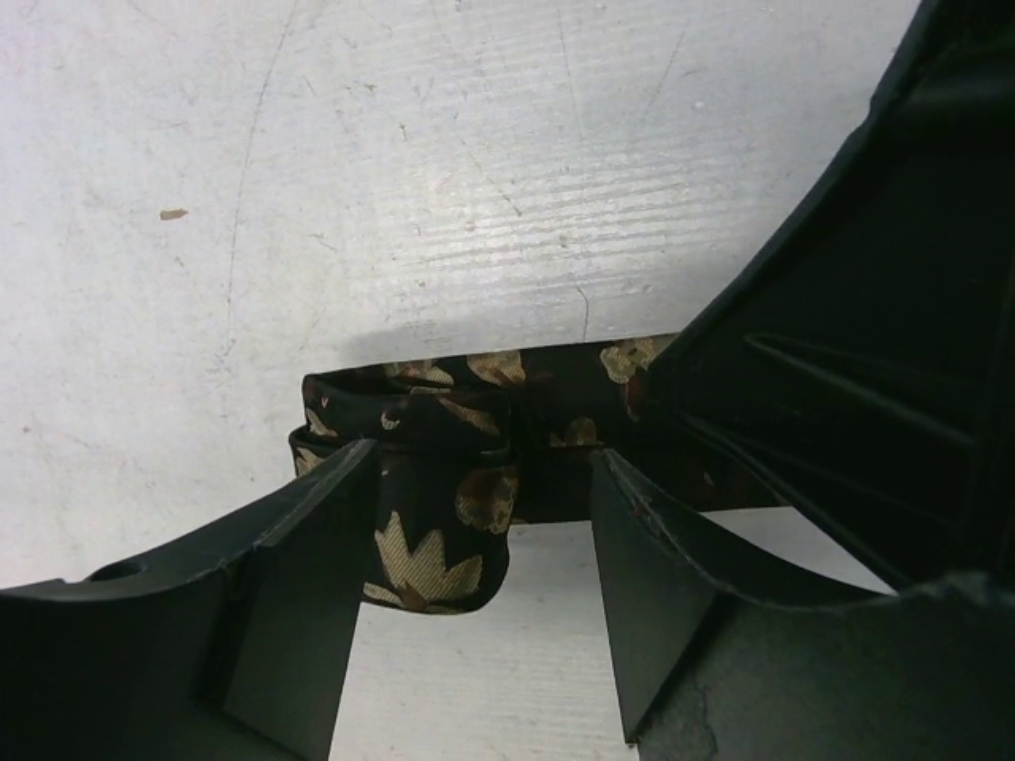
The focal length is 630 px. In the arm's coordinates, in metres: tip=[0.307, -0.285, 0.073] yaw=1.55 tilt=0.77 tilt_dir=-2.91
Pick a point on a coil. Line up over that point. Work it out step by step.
Coil: pixel (436, 531)
Where the gripper would land: (498, 446)
Error right in the image ≈ -0.015 m
Error up in the image ≈ -0.022 m
Image right, in the arm's axes = (cos(yaw), sin(yaw)) = (cos(1.55), sin(1.55)) = (0.021, 1.000)
Image up, in the arm's axes = (-sin(yaw), cos(yaw)) = (-1.000, 0.021)
Move = error right × image right + error up × image up = -0.015 × (0.021, 1.000) + (-0.022) × (-1.000, 0.021) = (0.022, -0.015) m
Target = tip + move = (0.307, -0.285) + (0.022, -0.015) = (0.329, -0.300) m
Length of the move = √(0.022² + (-0.015)²) = 0.027 m
Lined up to begin with (within 0.02 m)? 0.027 ≥ 0.02, so no
